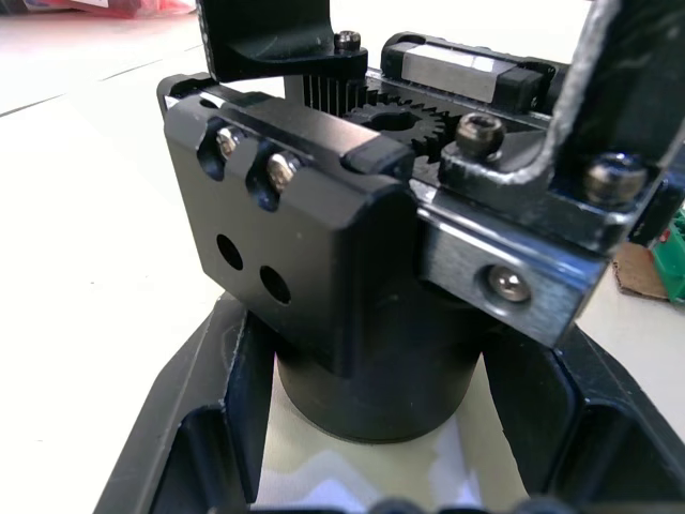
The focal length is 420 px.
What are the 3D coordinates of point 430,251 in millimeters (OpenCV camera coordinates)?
(11, -1, 55)

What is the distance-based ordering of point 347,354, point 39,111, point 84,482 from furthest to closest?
point 39,111
point 84,482
point 347,354

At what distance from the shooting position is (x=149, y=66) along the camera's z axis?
0.259m

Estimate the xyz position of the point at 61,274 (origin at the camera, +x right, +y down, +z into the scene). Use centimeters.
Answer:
(-8.3, 0.5, 12.4)

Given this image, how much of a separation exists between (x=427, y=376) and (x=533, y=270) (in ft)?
0.101

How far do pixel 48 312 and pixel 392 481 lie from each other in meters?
0.098

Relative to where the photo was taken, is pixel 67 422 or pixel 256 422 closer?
pixel 256 422

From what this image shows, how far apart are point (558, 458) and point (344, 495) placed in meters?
0.042

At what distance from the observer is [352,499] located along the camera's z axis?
8.3cm

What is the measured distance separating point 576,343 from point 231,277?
0.055 meters

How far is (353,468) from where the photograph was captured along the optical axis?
0.087 m

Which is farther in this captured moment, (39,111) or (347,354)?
(39,111)

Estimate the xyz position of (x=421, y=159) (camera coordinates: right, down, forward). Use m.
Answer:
(0.011, -0.014, 0.060)

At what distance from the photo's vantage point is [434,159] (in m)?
0.063

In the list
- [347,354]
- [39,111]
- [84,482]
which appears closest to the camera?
[347,354]

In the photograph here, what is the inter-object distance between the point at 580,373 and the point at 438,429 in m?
0.038

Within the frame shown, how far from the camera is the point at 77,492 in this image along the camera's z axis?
0.260 feet

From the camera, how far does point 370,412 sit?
7.5cm

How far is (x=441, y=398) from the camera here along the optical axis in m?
0.078

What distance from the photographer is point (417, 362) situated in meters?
0.068

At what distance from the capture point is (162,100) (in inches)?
2.68

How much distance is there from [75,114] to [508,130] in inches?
8.75

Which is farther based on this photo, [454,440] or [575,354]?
[454,440]
